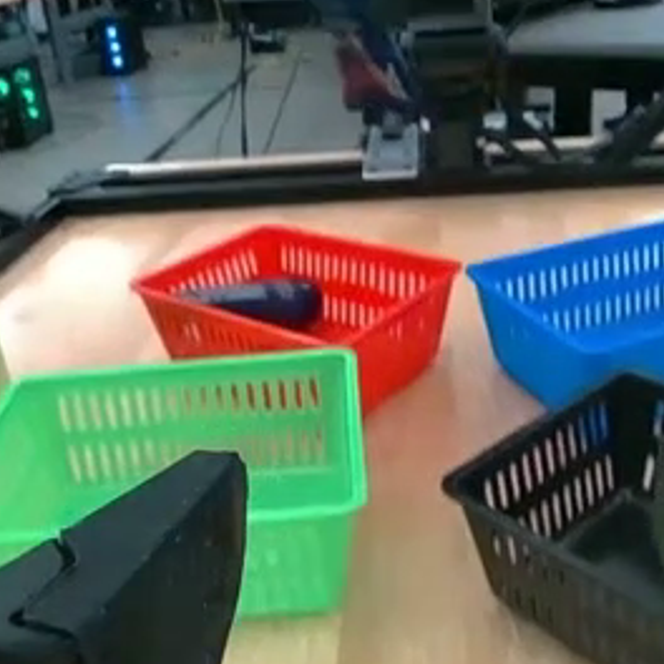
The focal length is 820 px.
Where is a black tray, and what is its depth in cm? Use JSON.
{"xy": [554, 489], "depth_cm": 32.8}
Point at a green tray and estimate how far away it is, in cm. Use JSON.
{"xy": [86, 428], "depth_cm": 37.8}
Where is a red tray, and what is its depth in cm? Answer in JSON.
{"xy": [270, 255], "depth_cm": 54.0}
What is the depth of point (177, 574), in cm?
7.9
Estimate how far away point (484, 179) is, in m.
0.781
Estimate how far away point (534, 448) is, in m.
0.318
